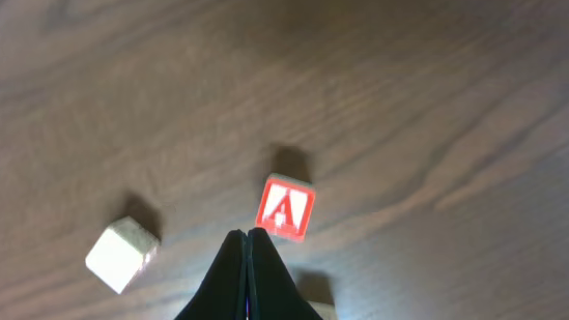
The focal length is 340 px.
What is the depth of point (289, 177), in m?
0.23
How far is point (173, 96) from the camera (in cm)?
24.4
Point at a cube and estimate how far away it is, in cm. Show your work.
Location: (124, 249)
Edges: (100, 235), (141, 270)
Size in the image = sqrt((141 - 100)**2 + (270 - 235)**2) = 54 px
Physical size ~ 3.5 cm
Distance = focal length * physical size / size in the image = 340 * 3.5 / 54 = 22.0 cm
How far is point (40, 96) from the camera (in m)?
0.26
